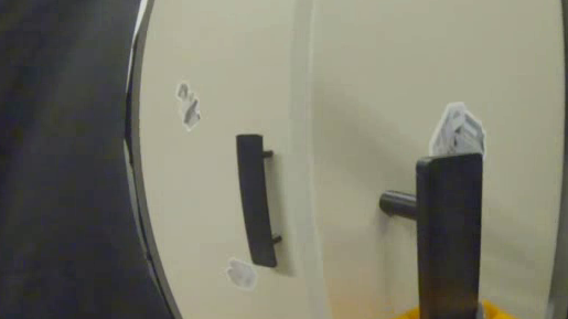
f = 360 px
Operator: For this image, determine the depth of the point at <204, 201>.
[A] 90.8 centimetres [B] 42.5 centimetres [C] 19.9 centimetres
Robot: [B]
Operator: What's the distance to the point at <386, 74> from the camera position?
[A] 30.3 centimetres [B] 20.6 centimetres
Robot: [A]
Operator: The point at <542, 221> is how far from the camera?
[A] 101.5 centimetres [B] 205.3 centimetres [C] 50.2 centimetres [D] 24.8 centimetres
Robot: [D]
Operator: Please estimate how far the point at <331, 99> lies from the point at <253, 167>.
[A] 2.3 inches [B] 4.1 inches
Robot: [B]
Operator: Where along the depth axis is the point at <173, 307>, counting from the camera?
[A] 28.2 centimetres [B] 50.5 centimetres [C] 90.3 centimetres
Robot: [B]
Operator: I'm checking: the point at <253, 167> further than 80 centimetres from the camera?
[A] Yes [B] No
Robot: [B]
